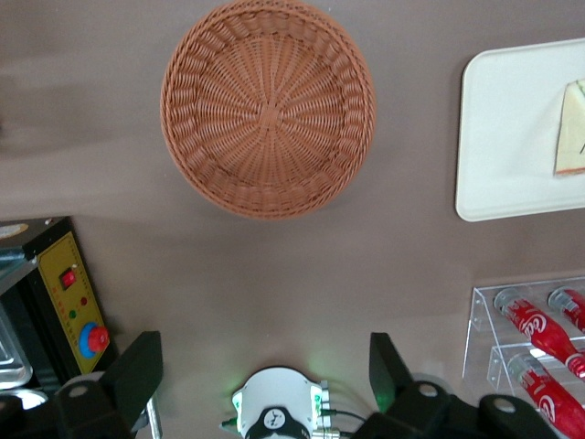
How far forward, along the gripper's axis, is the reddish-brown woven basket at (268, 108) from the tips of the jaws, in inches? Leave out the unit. 15.1
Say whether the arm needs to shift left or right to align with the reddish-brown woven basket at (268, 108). left
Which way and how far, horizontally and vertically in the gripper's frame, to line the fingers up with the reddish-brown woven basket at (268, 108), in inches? 1.0 left, then 6.3 up
